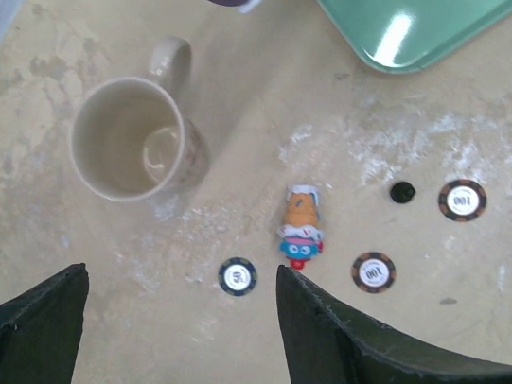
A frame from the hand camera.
Operator: To set a cup down as far from the black knob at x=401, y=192 as possible, which side of the image should it go on, left or right?
Robot: left
Operator: Would the cream mug have to move leftward in the image to sit directly above or below the blue poker chip at x=237, y=270?
Robot: no
Operator: Would the cream mug be in the half of this photo touching the neighbouring image if the neighbour went on the left?
Robot: yes
Operator: To approach the black knob from its side facing away from the gripper, should you come in from the left or right, in the camera's view?
Robot: right
